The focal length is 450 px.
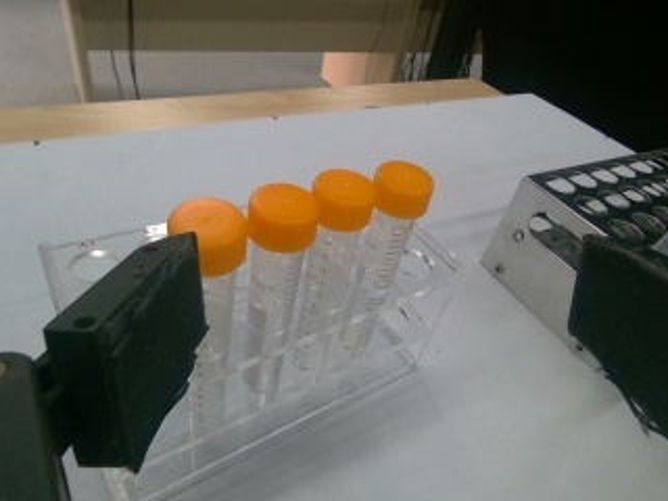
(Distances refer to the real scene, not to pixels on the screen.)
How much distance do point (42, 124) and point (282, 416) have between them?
1.167ft

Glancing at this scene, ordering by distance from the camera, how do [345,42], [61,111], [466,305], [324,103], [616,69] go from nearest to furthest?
[466,305], [61,111], [324,103], [616,69], [345,42]

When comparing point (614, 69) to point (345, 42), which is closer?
point (614, 69)

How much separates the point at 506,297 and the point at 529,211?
0.060 m

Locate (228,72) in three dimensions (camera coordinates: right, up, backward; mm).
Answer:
(-515, 873, -2219)

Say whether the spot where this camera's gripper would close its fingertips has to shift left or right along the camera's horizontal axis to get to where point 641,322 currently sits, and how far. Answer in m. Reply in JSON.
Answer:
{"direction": "right", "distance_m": 0.043}

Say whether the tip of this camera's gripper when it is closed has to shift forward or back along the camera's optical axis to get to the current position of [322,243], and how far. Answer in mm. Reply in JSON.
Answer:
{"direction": "forward", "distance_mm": 37}

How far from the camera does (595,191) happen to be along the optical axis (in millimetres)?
278

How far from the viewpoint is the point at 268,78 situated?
2241mm

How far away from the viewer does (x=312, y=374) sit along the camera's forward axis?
0.199 meters

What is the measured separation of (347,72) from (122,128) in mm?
1814

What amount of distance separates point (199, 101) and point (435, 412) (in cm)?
40.4

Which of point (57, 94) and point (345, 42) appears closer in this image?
point (345, 42)

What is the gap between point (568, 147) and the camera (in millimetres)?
509

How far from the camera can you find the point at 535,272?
28.6cm

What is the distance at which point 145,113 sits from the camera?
1.459ft

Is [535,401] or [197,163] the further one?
[197,163]

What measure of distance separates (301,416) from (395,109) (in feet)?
1.253

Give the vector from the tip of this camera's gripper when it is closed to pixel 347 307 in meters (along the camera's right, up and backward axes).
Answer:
(-0.006, -0.015, -0.065)

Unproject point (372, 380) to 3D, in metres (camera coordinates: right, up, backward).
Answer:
(0.020, -0.068, -0.235)

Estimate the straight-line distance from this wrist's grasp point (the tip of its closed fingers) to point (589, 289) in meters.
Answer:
0.047

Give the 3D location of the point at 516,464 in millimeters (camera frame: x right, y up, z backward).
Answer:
(87, -102, -214)

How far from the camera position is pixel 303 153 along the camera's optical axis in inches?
15.71

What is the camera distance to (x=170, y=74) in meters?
2.092

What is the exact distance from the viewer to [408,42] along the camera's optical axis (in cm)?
174.3

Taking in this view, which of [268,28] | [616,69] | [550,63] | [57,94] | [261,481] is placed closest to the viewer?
[261,481]

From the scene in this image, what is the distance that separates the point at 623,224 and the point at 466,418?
141mm
